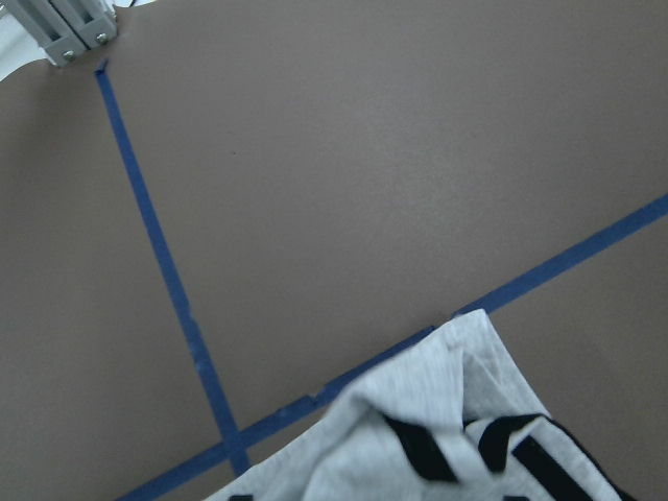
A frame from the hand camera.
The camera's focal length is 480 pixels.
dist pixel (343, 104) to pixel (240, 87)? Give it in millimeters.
90
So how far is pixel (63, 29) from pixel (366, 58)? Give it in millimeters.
263
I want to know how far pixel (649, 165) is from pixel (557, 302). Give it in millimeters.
103
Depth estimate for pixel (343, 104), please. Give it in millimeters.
351
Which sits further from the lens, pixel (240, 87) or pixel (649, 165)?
pixel (240, 87)
